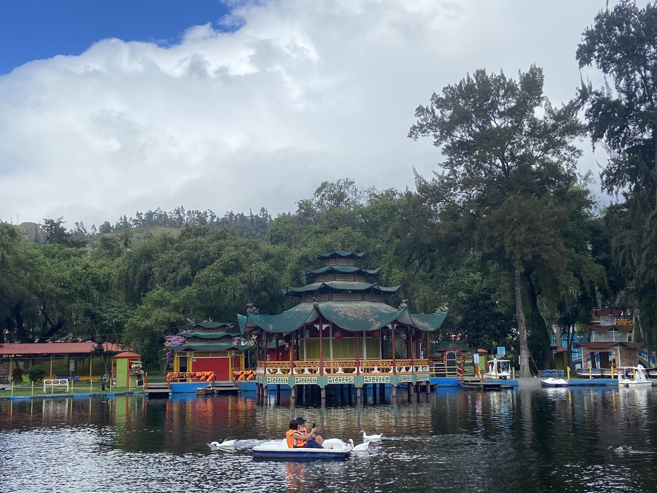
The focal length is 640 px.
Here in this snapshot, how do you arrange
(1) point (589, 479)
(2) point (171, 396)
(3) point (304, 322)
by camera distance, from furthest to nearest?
1. (2) point (171, 396)
2. (3) point (304, 322)
3. (1) point (589, 479)

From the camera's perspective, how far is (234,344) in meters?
53.9

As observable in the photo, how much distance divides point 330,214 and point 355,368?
3450 centimetres

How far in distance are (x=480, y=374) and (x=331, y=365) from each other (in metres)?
16.7

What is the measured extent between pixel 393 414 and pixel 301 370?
9.50 metres

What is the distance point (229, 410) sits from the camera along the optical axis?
124 feet

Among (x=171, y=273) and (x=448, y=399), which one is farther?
(x=171, y=273)

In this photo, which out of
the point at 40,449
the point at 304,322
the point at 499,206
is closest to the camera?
the point at 40,449

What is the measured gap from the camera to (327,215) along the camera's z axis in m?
74.4

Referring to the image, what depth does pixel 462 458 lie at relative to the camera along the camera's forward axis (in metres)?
21.4

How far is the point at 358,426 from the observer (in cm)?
2919

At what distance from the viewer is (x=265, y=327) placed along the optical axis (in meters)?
43.5

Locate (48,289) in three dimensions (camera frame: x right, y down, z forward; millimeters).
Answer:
(-30098, 4600, 69250)

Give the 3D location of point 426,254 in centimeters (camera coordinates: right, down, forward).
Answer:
(1033, 83, 6775)

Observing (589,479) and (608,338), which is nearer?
(589,479)

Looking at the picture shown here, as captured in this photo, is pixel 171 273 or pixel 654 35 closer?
pixel 654 35

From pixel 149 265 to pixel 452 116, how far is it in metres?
35.8

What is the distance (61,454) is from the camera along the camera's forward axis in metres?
23.8

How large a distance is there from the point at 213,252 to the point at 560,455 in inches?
1993

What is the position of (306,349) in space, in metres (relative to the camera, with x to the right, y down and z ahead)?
(-1.55, 7.38, 46.25)

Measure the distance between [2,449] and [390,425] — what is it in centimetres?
1617

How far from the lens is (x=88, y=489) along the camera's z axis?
1820cm

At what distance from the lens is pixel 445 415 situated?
32.9 metres
